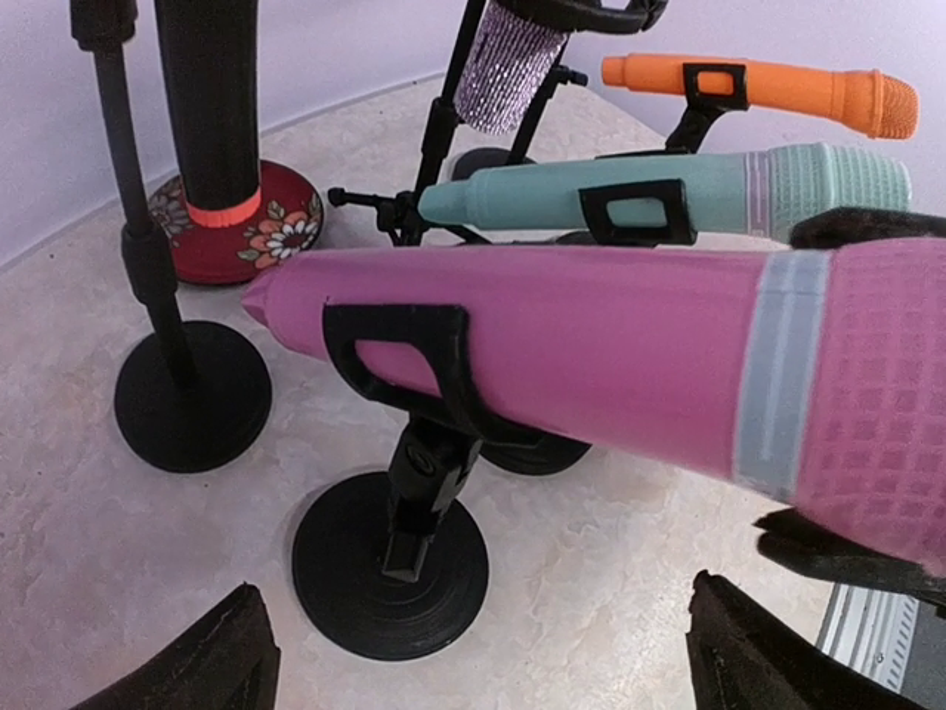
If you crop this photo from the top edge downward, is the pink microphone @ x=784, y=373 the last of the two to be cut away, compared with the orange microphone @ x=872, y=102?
Yes
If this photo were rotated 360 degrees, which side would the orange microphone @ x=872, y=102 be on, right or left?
Right
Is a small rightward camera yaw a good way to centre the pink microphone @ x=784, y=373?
Yes
